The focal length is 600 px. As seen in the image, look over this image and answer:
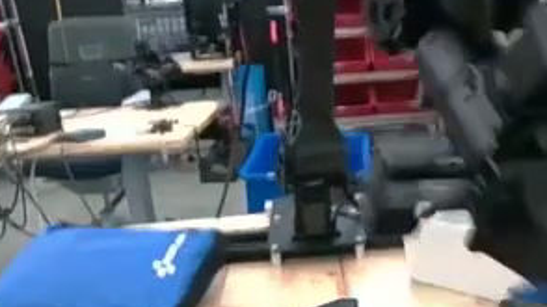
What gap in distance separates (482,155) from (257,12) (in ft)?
12.807

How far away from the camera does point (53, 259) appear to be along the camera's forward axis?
674 mm

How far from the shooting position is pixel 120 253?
667mm

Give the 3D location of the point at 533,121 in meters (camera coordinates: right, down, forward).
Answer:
(0.125, -0.016, 0.278)

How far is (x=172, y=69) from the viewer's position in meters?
2.748

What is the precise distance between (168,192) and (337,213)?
2.447m

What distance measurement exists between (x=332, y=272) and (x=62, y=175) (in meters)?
1.921

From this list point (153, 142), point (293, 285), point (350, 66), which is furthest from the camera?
point (350, 66)

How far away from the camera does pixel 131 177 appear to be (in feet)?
7.743

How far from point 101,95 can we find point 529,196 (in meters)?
2.759

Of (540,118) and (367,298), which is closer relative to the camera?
(540,118)

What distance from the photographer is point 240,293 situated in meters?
0.694

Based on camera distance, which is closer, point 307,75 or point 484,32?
point 484,32

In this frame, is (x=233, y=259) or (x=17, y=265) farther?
(x=233, y=259)

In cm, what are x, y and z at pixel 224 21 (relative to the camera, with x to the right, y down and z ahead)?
(-28.3, -80.4, 395.4)

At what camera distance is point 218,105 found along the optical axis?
241.5 cm

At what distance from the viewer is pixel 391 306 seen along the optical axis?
61.5 cm

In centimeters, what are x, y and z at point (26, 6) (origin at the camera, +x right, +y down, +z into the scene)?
(-156.3, -93.0, 436.3)

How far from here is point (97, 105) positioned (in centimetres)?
285.4

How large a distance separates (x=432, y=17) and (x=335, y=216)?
0.465m

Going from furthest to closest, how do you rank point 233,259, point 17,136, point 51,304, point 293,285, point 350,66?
point 350,66, point 17,136, point 233,259, point 293,285, point 51,304

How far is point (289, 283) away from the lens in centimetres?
69.9

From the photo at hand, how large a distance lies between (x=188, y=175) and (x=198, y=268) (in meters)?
2.786
